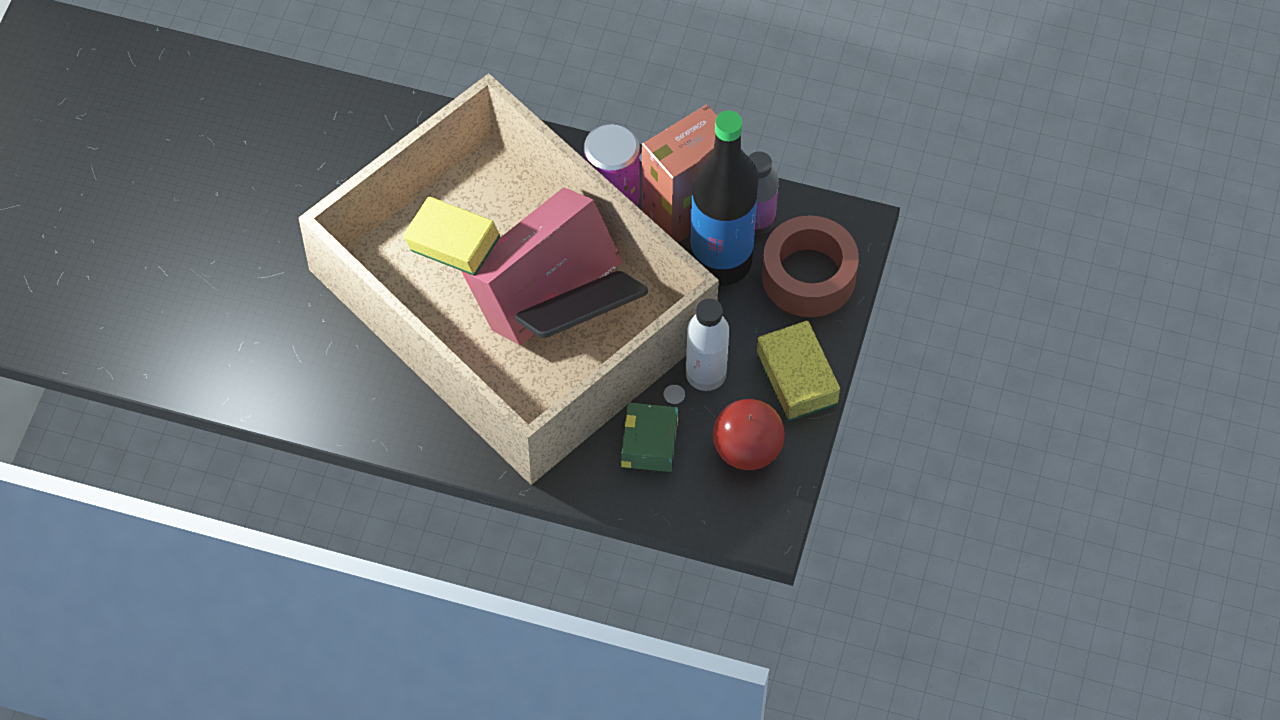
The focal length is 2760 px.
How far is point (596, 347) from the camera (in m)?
3.298
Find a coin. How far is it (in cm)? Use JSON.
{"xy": [674, 394], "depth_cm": 326.8}
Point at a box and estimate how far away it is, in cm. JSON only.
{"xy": [649, 437], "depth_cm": 320.2}
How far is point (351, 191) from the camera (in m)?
3.270
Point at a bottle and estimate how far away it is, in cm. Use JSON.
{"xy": [707, 346], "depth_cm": 317.9}
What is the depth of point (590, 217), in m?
3.268
